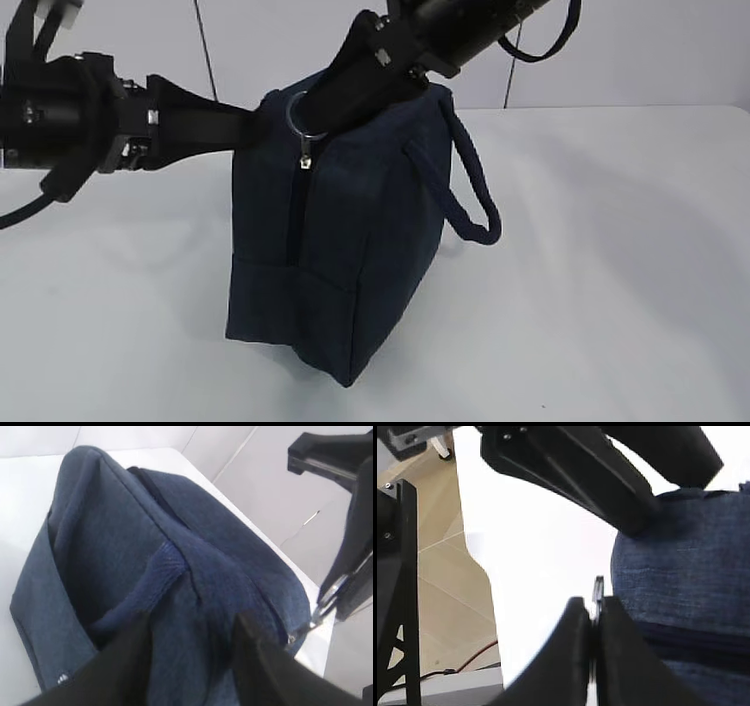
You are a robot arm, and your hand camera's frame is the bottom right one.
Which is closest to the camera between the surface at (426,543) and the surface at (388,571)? surface at (388,571)
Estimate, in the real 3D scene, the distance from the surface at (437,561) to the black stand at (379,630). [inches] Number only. 59.0
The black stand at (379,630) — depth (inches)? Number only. 20.3
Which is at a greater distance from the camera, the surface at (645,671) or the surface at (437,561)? surface at (437,561)
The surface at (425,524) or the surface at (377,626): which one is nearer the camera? surface at (377,626)
